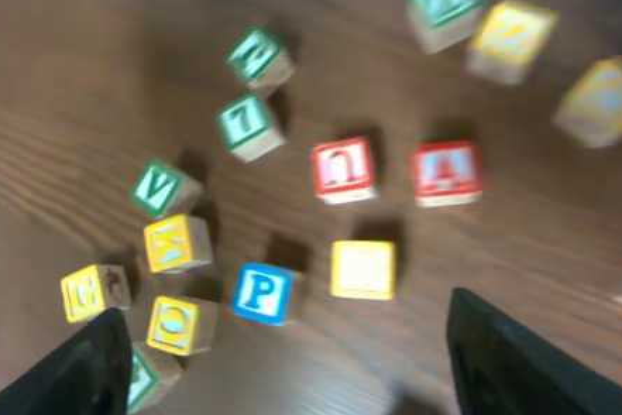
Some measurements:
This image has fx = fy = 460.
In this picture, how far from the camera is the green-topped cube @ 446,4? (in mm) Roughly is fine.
The depth is 265 millimetres.

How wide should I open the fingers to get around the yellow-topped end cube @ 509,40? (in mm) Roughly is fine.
Just about 33 millimetres.

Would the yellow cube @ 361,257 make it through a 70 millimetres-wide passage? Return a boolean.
True

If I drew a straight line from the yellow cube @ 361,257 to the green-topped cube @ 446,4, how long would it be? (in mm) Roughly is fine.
Looks like 154 millimetres.

